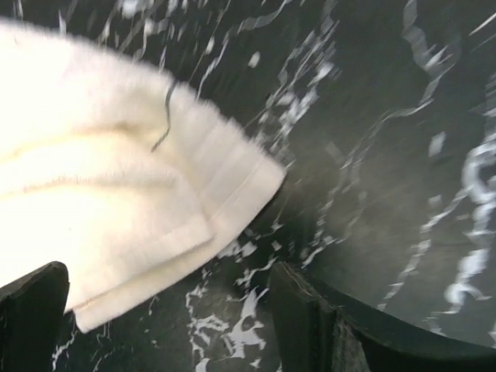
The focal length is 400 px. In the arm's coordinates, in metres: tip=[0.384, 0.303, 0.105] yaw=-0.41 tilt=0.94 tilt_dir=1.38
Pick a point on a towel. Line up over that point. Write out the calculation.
Towel: pixel (48, 174)
Spot straight below the gripper: (210, 258)
Gap right in the image ≈ -0.083 m
Gap up in the image ≈ 0.047 m
Image right, in the arm's axes = (cos(yaw), sin(yaw)) = (cos(-0.41), sin(-0.41)) = (0.917, -0.399)
Image up, in the arm's axes = (-sin(yaw), cos(yaw)) = (0.399, 0.917)
Move = gap right * image right + gap up * image up = -0.083 * (0.917, -0.399) + 0.047 * (0.399, 0.917) = (-0.057, 0.076) m
Goal = tip + move = (0.384, 0.303) + (-0.057, 0.076) = (0.327, 0.379) m
Length of the move = sqrt((-0.057)^2 + 0.076^2) = 0.095 m
Lined up already (within 0.02 m)? 0.095 >= 0.02, so no
